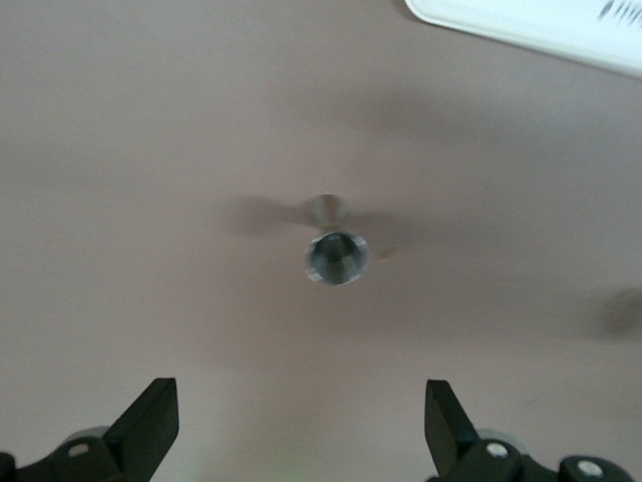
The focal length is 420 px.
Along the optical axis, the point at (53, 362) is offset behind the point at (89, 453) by 15 inches.
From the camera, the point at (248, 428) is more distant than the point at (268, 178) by 5 inches.
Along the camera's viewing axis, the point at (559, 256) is 19 inches out.
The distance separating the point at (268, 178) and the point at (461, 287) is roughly 10 inches.
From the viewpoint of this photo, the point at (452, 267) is 19 inches away.
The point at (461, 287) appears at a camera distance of 19 inches.
